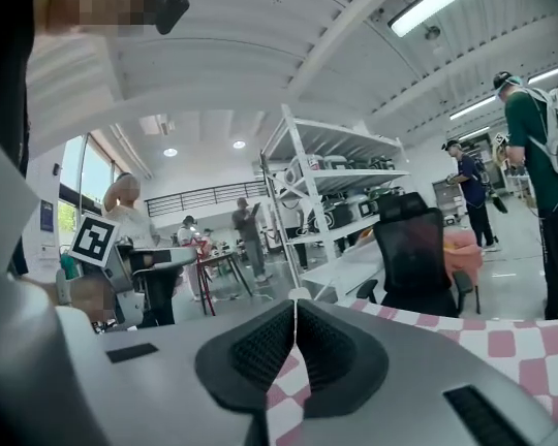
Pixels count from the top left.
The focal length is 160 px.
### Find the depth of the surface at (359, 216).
136.8 cm

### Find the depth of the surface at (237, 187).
724.1 cm

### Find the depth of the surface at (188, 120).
432.4 cm

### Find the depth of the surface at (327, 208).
124.4 cm

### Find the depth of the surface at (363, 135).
135.7 cm

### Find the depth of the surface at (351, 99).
204.8 cm

